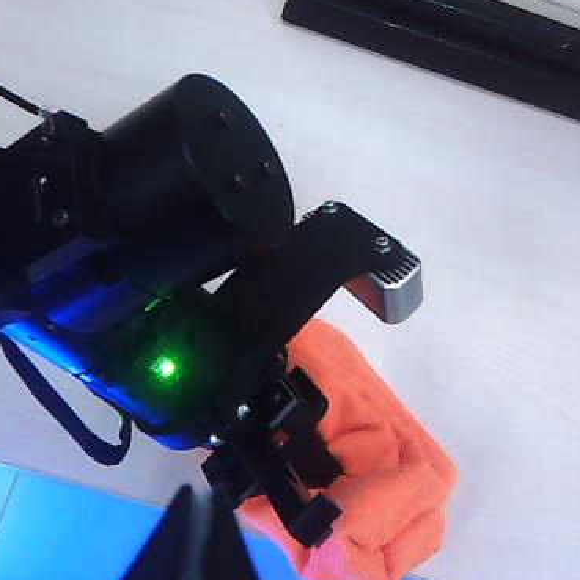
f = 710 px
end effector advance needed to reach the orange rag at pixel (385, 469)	16.4 centimetres
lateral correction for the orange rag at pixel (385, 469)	right
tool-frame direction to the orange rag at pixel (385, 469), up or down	down
